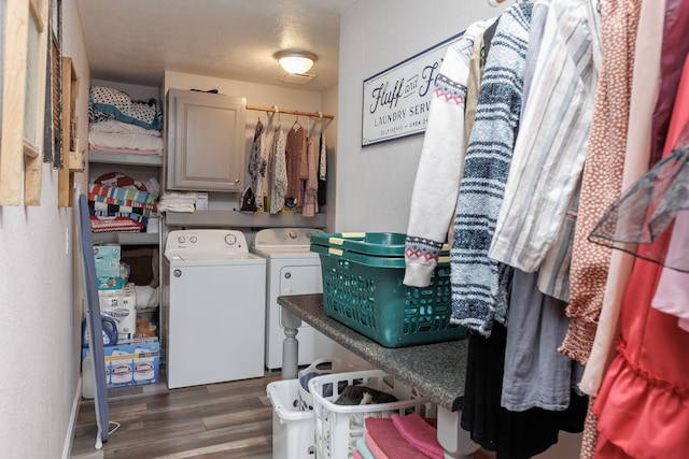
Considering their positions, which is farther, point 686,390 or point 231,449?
point 231,449

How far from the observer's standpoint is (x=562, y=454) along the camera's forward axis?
1334 mm

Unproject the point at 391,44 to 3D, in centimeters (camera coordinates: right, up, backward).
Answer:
(22, 86, -214)

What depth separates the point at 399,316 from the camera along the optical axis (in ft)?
4.50

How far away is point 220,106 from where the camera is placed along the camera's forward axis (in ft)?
12.6

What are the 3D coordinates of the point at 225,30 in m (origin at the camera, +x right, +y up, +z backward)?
(-0.77, 1.29, -3.00)

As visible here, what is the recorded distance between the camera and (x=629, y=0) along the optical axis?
665 millimetres

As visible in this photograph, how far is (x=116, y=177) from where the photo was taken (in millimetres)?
4074

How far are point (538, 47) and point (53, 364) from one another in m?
1.94

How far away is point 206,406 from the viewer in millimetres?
2889

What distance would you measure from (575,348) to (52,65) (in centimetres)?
170

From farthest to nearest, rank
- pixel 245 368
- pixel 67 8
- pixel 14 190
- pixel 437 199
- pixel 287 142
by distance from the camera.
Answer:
pixel 287 142 → pixel 245 368 → pixel 67 8 → pixel 437 199 → pixel 14 190

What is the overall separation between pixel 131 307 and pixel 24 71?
2696 mm

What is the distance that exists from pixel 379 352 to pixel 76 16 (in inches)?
105

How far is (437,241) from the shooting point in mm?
1090

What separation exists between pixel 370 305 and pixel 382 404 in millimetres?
358

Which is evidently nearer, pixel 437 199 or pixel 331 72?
pixel 437 199

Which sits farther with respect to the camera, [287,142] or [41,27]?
[287,142]

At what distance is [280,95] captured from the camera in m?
4.41

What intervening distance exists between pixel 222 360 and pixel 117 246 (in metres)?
1.19

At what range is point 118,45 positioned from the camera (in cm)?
331

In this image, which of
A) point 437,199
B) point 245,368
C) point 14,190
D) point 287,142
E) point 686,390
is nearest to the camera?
point 686,390

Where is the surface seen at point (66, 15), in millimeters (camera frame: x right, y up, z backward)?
(-1289, 992, -2143)
